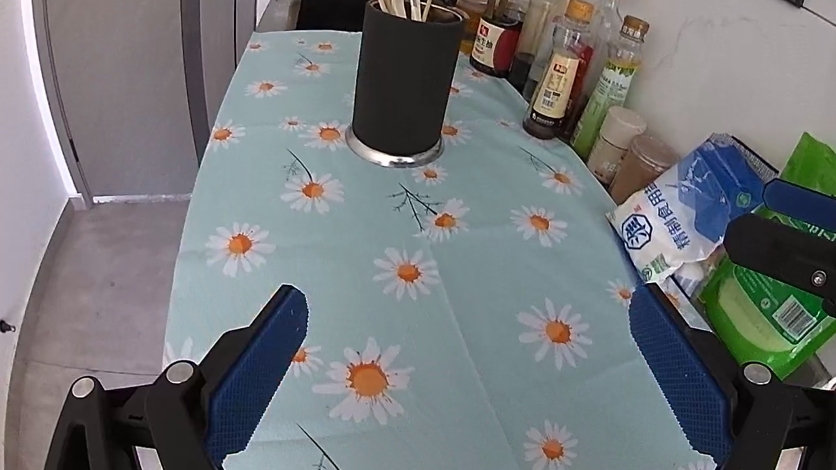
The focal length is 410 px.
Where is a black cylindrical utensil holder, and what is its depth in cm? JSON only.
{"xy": [405, 70], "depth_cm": 38.4}
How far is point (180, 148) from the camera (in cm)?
124.7
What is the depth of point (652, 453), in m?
0.225
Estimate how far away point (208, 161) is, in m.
0.370
